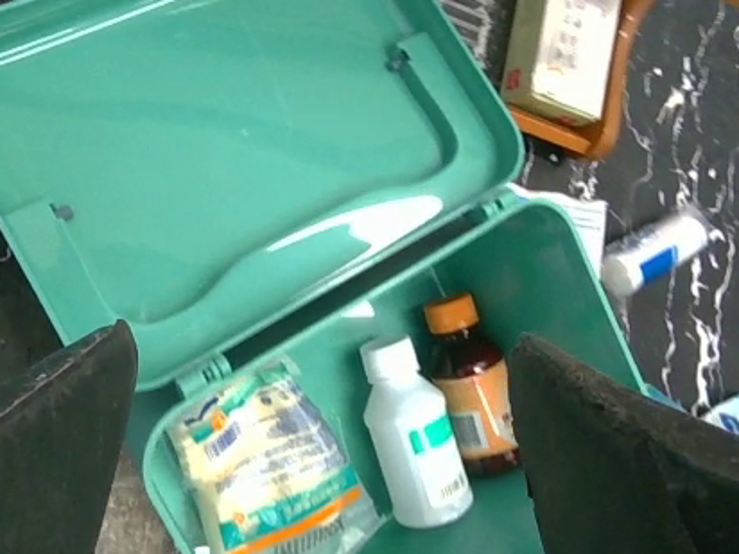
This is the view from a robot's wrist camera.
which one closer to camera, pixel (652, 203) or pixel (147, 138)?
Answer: pixel (147, 138)
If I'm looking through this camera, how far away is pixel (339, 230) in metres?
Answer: 0.295 m
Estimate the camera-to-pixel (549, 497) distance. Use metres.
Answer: 0.122 m
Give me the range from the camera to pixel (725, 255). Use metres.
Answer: 0.554 m
